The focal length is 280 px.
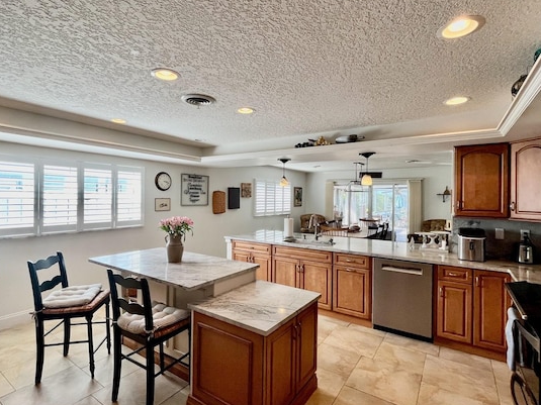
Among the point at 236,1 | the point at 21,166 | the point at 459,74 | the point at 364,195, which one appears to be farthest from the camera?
the point at 364,195

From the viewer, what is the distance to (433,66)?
1840 millimetres

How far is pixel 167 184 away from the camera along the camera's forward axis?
15.8ft

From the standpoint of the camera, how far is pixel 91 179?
3.90 metres

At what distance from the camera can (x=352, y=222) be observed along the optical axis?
834 cm

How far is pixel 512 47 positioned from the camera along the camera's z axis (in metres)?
1.60

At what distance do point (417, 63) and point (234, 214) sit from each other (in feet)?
15.8

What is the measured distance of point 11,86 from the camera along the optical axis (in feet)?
7.32

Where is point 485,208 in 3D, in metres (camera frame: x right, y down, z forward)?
(2.28, 0.06, 2.98)

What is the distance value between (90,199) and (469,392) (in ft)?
15.5

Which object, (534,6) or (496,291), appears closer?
(534,6)

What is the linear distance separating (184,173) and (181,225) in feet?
8.28

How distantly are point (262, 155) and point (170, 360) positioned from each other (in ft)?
9.00

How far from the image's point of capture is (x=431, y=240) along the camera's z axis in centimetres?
377

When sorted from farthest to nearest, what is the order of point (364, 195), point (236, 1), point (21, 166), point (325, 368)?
1. point (364, 195)
2. point (21, 166)
3. point (325, 368)
4. point (236, 1)

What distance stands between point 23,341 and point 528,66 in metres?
5.04

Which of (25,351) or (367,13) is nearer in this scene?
(367,13)

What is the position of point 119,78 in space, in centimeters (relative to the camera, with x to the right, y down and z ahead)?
(-112, -93, 205)

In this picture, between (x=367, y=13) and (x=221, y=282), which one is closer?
(x=367, y=13)

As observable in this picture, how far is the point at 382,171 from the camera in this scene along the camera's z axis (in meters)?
7.87

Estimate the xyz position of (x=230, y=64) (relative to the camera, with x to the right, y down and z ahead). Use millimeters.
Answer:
(-268, -916, 1825)

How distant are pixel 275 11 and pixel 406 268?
2896 millimetres

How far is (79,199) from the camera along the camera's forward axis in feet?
12.4
